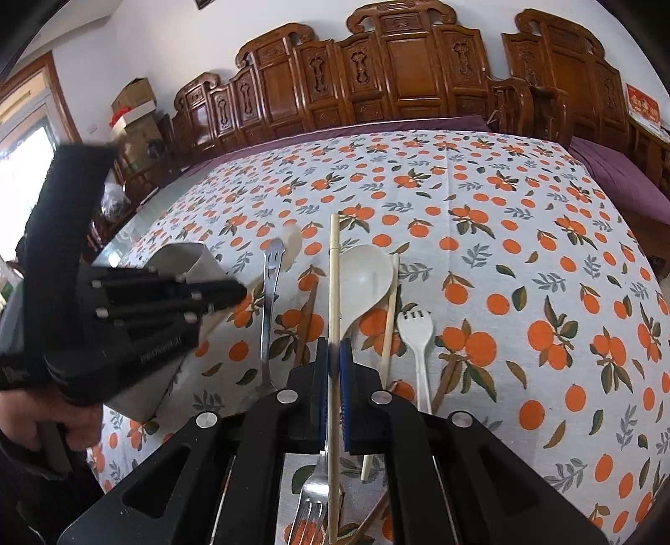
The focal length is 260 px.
which nearer point x=178, y=326 vs point x=175, y=117: point x=178, y=326
which nearer point x=202, y=402 vs point x=286, y=298: point x=202, y=402
which nearer point x=145, y=188 vs point x=482, y=88: point x=482, y=88
range to point x=445, y=235 (centimeters): 25
point x=178, y=326 / point x=445, y=235 distance (centimeters): 25
point x=286, y=298 / point x=175, y=117 distance (centimeters): 213
point-to-point distance point x=145, y=188–point x=202, y=402 (centimeters): 193
